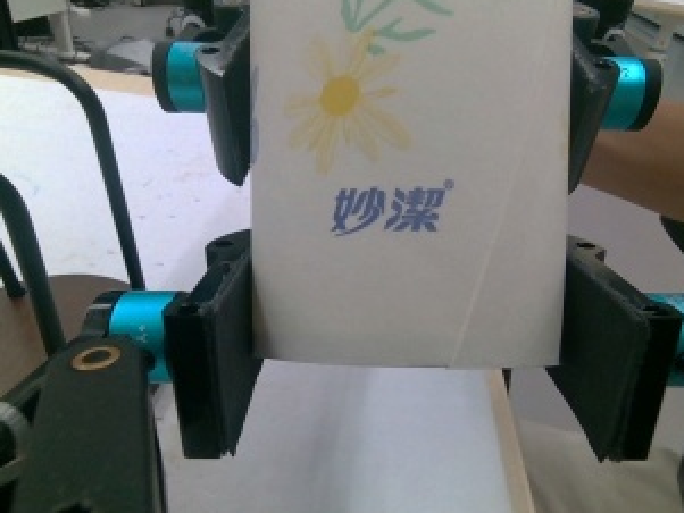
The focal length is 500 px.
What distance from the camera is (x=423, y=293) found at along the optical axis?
79mm

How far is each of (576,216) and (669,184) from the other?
1647 millimetres

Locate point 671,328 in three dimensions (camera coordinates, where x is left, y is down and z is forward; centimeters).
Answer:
(-4.7, 1.0, 6.9)

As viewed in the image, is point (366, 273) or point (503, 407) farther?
point (503, 407)

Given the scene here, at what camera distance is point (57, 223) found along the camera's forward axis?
1.057ft

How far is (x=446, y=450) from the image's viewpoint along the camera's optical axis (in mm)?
218

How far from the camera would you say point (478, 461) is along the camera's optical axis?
0.708ft

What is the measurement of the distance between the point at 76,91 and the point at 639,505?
417 millimetres

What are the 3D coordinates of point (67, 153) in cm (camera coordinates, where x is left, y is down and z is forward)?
(22.0, -8.3, 40.0)

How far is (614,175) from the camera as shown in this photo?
258mm

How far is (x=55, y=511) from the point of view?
0.151ft

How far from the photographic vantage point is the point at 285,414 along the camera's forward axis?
0.23 m

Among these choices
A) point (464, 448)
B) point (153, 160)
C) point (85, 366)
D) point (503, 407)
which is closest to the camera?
point (85, 366)

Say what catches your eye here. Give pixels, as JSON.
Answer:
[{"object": "black wire rack", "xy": [3, 189]}]

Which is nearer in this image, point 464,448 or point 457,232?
point 457,232

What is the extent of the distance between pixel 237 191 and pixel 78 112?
8.07 inches

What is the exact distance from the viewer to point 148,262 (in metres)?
0.30
